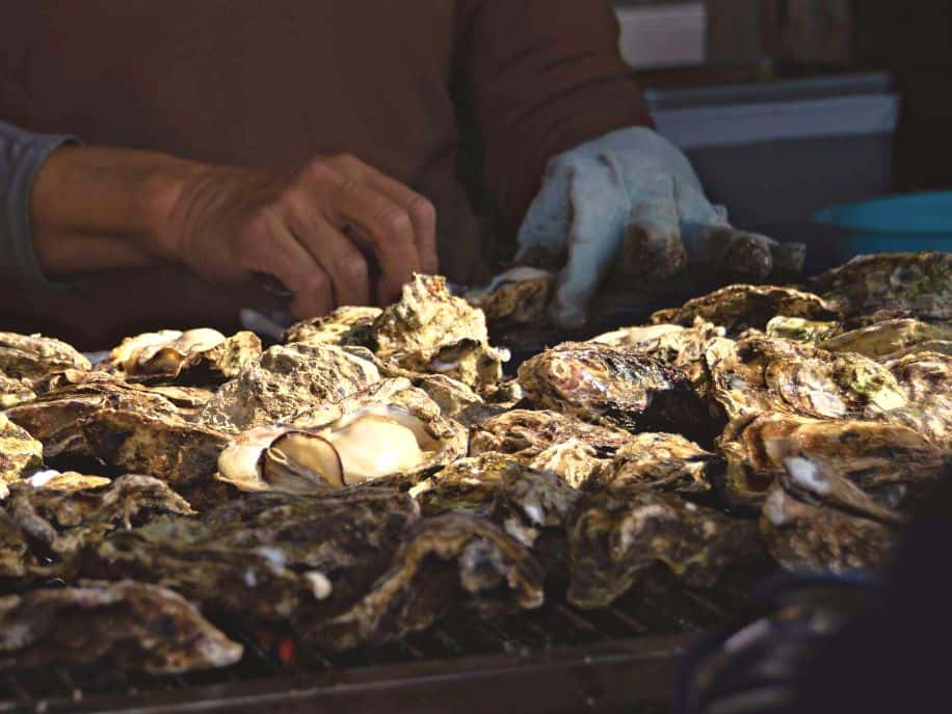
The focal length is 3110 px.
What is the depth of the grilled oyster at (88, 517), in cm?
132.1
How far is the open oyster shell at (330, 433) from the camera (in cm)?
138.0
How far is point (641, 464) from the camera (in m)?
1.339
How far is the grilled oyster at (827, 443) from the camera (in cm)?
131.3
